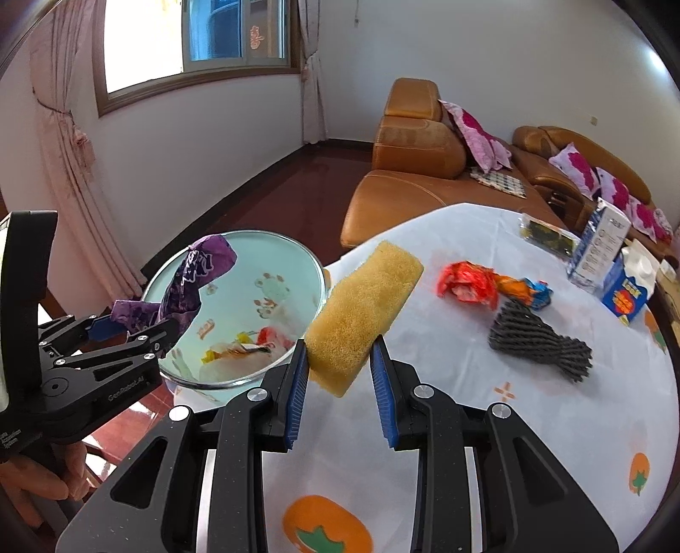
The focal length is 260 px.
Looking through the camera, the spot at x=299, y=172 is about 213 centimetres away.
Relative to the camera, the red wrapper at x=467, y=283 is deeper than the yellow sponge at x=361, y=315 by 11 centimetres.
The straight-line distance between the yellow sponge at x=361, y=315 and the spot at x=502, y=354 is 17 centimetres.
The scene depth at the spot at x=420, y=438 is 6 centimetres.
In this photo, of the spot at x=320, y=245 and the spot at x=380, y=85, the more distant one is the spot at x=380, y=85.
Between the spot at x=192, y=246 and the spot at x=310, y=101, the nearer to the camera turns out to be the spot at x=192, y=246.
